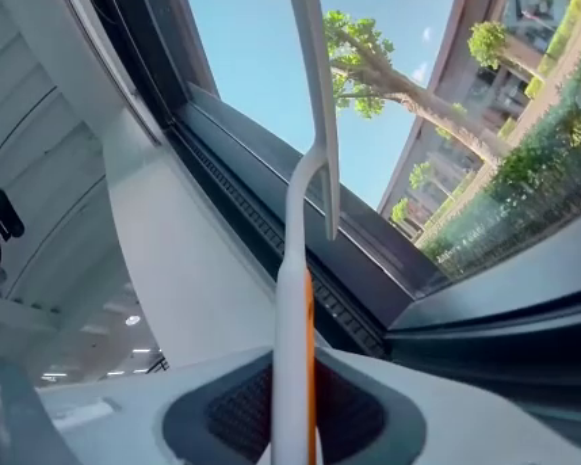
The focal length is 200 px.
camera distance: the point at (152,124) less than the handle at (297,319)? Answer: Nope
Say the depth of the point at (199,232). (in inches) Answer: 15.0 in
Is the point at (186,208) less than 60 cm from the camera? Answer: Yep
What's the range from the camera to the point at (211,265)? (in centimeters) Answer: 34.5 cm
